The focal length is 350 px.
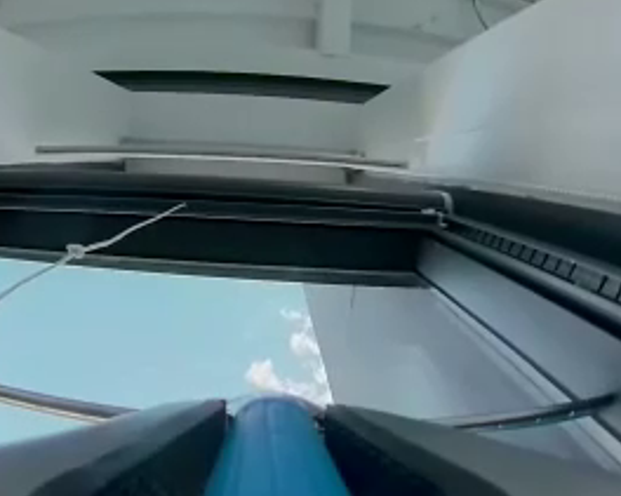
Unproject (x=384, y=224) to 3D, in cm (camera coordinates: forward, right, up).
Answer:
(42.2, 8.9, 2.8)

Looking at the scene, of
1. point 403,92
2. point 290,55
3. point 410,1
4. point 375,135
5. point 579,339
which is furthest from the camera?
point 410,1

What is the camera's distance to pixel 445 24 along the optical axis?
134.3 centimetres

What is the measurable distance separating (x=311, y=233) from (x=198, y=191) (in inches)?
5.60

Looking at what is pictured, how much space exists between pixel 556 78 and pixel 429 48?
4.156 ft

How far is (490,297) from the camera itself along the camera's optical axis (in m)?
0.313

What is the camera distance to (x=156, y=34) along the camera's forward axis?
122.6 centimetres

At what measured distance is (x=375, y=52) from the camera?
4.410ft

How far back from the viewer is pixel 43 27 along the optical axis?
1.142 meters

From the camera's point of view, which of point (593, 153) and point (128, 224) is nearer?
point (593, 153)

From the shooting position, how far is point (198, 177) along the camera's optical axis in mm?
409

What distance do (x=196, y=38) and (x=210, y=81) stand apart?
0.292m

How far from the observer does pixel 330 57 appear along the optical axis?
1.140 m

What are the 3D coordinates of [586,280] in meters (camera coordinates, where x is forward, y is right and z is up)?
(0.214, 0.190, -0.024)

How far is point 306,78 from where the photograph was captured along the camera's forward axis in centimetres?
117.0

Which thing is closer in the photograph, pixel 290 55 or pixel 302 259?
pixel 302 259

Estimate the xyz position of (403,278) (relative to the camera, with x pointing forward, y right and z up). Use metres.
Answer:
(0.473, 0.125, -0.041)

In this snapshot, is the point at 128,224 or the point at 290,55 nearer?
the point at 128,224

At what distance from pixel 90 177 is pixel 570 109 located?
0.540 metres

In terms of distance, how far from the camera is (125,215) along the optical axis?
37.6cm

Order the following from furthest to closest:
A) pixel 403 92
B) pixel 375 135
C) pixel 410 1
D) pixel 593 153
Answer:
1. pixel 410 1
2. pixel 375 135
3. pixel 403 92
4. pixel 593 153

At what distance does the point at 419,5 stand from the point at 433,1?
2.95 inches

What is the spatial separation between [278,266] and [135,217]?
0.185m
